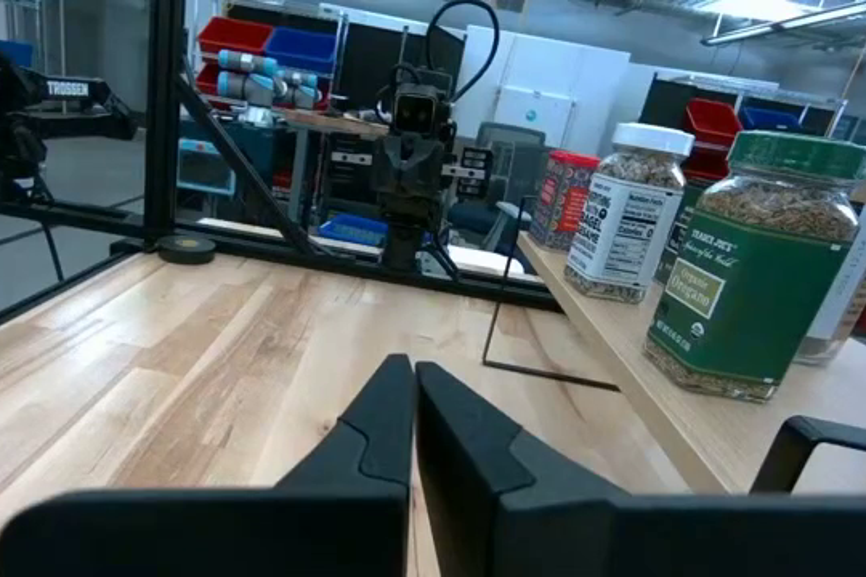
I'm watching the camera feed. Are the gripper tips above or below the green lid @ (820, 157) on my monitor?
Below
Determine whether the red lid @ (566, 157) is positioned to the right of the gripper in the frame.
Yes
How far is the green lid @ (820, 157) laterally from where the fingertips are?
Right 15.5 cm
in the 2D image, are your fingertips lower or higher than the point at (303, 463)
Higher
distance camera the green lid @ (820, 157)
18.7 cm
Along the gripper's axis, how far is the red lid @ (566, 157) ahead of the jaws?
34.9 cm
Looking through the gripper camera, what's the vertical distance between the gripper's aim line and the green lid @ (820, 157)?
Up 3.6 cm
